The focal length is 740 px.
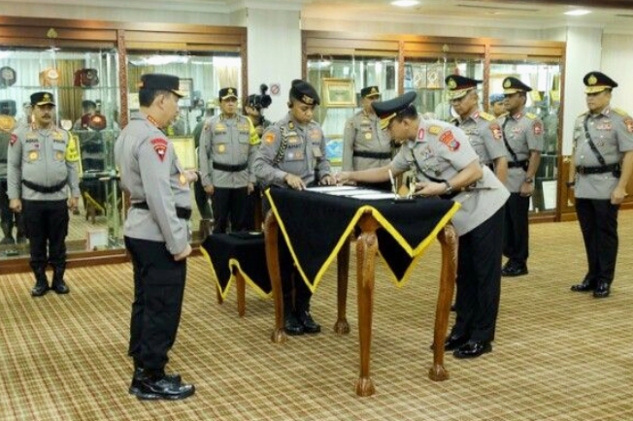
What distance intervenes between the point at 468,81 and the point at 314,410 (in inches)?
96.5

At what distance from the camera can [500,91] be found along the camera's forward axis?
31.2 ft

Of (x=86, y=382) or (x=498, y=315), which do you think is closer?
(x=86, y=382)

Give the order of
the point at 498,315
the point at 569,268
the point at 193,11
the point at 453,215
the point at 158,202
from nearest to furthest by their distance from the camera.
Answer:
the point at 158,202, the point at 453,215, the point at 498,315, the point at 569,268, the point at 193,11

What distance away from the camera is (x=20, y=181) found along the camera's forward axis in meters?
6.01

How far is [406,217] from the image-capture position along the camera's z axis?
356 cm

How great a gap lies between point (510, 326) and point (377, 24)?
5367 mm

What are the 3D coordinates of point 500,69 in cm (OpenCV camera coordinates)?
(238, -183, 960)

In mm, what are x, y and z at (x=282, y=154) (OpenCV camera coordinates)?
(-226, -367, 4875)

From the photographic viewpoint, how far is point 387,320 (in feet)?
16.7

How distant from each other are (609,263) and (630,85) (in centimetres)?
649

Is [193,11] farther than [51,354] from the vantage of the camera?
Yes

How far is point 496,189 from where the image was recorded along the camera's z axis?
13.6 ft

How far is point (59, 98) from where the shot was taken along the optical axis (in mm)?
7168

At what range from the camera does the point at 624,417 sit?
3.42 metres

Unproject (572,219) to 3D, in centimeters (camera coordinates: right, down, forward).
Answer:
(344, 12, 997)

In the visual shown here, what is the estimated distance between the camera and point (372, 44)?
8375 mm

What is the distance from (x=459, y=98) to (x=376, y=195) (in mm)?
1365

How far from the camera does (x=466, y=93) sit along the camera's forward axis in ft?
16.1

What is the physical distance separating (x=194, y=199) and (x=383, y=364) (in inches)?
161

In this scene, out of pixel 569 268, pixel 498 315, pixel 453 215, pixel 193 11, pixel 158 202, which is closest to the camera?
pixel 158 202

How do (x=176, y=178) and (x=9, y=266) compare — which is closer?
(x=176, y=178)

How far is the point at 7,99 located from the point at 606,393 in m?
5.74
